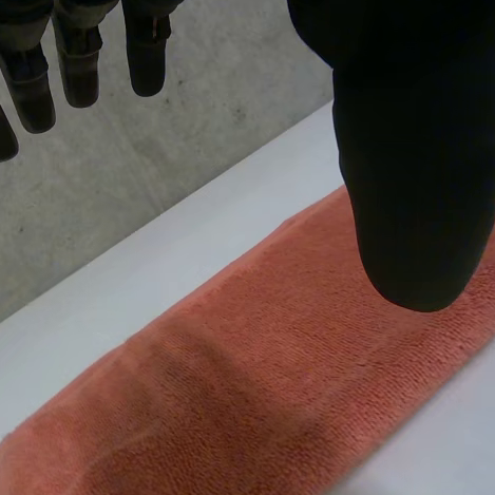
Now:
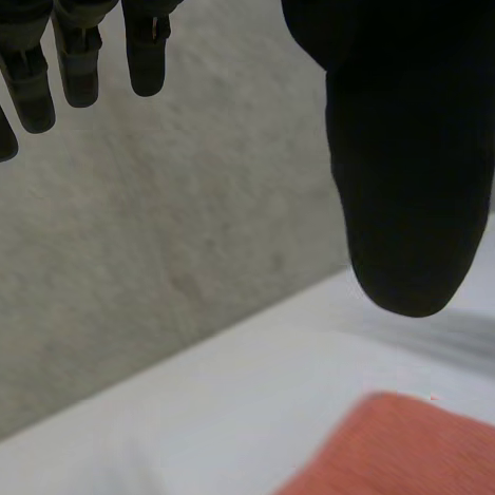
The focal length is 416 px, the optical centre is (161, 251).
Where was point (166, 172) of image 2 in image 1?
[107, 28]
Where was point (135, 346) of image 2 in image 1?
[108, 217]
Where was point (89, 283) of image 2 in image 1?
[48, 157]
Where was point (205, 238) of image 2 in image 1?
[160, 97]
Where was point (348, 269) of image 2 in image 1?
[309, 117]
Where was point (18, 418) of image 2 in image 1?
[4, 303]
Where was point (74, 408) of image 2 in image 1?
[58, 285]
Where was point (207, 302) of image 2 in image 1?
[173, 164]
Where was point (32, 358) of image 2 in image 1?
[5, 241]
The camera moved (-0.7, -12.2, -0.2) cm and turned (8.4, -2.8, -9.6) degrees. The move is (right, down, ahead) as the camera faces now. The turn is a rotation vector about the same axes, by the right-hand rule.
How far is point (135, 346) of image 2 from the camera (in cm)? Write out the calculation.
In image 1: (108, 217)
Lens distortion: small
With the camera's turn undone = (108, 217) rotated by (-8.4, 2.8, 9.6) degrees = (130, 271)
Parallax in y = 271 - 346 = -75 px
Pixels from centre = 271 - 251 = 20 px
Depth = (focal length * move down - pixels from centre * move ahead) / parallax = (416 * (-12.2) - 20 * (-0.2)) / (-75) = (-5075.2 - (-4)) / (-75) = -5071.2 / (-75) = 67.6 cm
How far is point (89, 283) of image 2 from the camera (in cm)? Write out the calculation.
In image 1: (48, 157)
Lens distortion: small
With the camera's turn undone = (48, 157) rotated by (-8.4, 2.8, 9.6) degrees = (84, 205)
Parallax in y = 205 - 283 = -78 px
Pixels from centre = 205 - 251 = -46 px
Depth = (focal length * move down - pixels from centre * move ahead) / parallax = (416 * (-12.2) - (-46) * (-0.2)) / (-78) = (-5075.2 - 9.2) / (-78) = -5084.4 / (-78) = 65.2 cm
